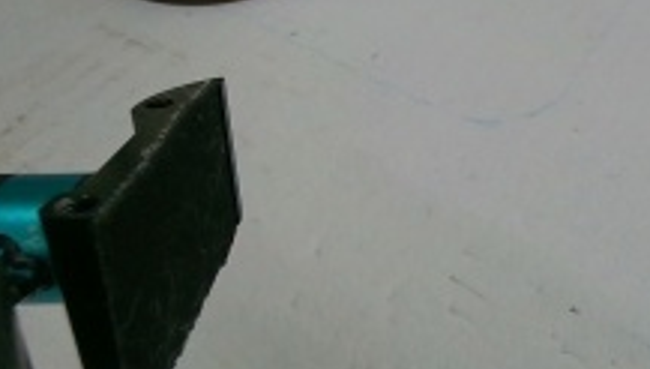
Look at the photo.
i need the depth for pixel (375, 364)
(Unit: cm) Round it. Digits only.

18

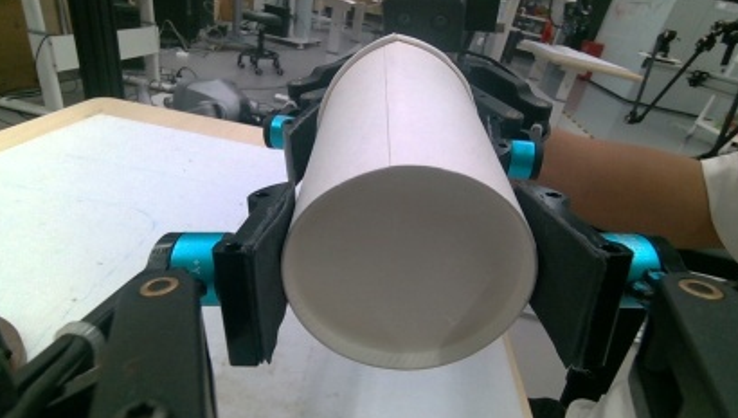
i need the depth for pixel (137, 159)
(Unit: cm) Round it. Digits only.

43

